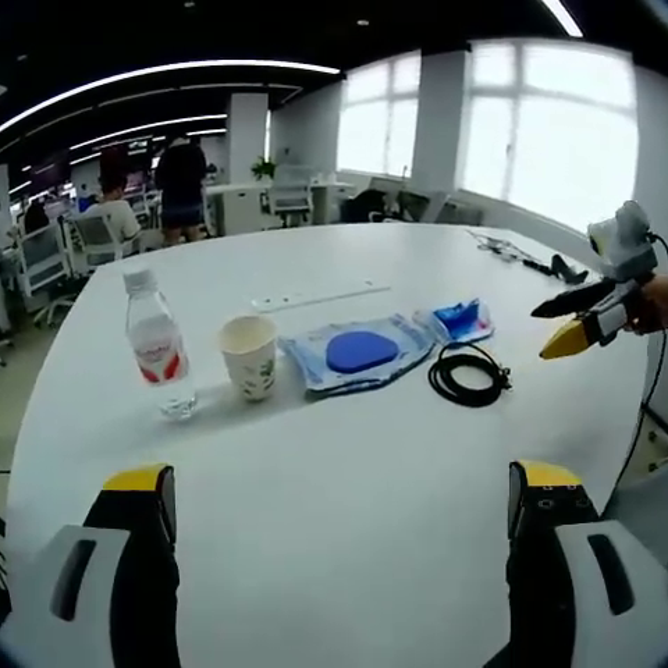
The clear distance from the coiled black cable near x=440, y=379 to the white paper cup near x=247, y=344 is 8 inches.
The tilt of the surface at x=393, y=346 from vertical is 83 degrees.
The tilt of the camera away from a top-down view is 57 degrees.
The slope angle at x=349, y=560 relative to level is 0 degrees.
